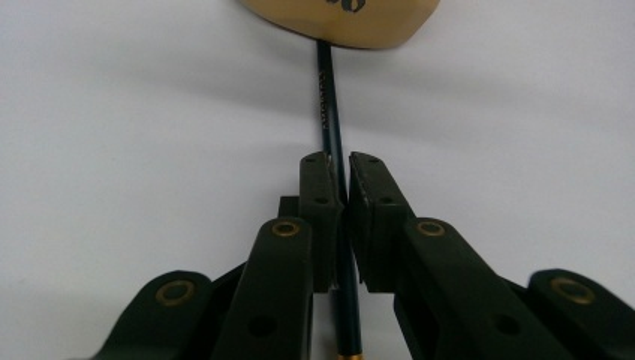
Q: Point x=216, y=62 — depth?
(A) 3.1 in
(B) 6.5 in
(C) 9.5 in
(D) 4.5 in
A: (D) 4.5 in
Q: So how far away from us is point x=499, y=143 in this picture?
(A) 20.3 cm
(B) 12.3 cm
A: (B) 12.3 cm
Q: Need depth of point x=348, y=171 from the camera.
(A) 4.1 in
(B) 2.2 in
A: (A) 4.1 in
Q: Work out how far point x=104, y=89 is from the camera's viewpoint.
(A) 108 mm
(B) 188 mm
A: (A) 108 mm
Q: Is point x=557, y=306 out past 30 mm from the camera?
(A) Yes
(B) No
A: (A) Yes
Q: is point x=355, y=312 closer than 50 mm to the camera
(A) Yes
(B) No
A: (B) No
